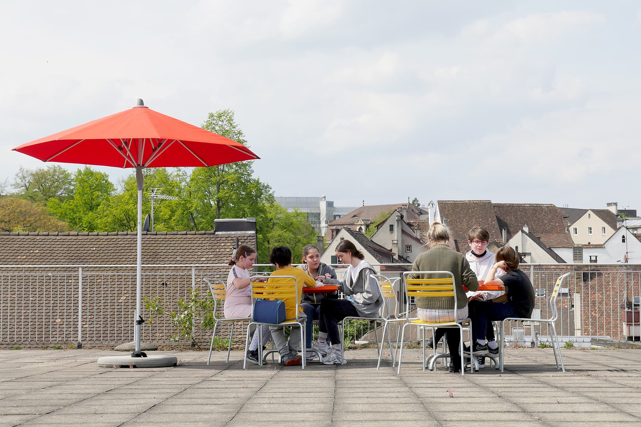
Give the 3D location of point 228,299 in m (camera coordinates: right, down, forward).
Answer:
(-1.05, 0.98, 14.61)

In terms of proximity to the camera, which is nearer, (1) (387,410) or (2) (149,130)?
(1) (387,410)

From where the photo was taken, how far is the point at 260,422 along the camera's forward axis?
767cm

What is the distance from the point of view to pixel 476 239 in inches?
544

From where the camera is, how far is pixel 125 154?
50.4 ft

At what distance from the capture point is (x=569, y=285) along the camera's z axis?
1837 centimetres

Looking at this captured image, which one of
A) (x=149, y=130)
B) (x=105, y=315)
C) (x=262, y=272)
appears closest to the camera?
(x=149, y=130)

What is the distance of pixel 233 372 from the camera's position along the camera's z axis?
13.1 metres

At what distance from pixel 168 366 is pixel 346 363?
2058 mm

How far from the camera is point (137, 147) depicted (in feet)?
50.6

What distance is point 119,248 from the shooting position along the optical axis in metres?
45.4

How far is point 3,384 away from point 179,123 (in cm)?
405

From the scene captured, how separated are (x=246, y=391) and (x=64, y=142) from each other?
5.06 meters

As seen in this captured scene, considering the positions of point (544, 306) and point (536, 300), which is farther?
point (544, 306)

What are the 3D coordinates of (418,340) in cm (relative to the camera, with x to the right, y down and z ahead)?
(153, 199, 2002)

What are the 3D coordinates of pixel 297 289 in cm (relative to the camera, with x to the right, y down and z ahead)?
(-25, 80, 1348)

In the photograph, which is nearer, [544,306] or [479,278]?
[479,278]

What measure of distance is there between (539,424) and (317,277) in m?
7.67

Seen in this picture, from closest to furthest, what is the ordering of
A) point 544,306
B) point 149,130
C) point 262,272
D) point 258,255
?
1. point 149,130
2. point 262,272
3. point 544,306
4. point 258,255

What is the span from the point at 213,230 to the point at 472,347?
112 feet

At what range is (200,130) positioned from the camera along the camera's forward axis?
1415 cm

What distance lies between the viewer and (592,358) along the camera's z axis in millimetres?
15844

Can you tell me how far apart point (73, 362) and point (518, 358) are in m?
5.49
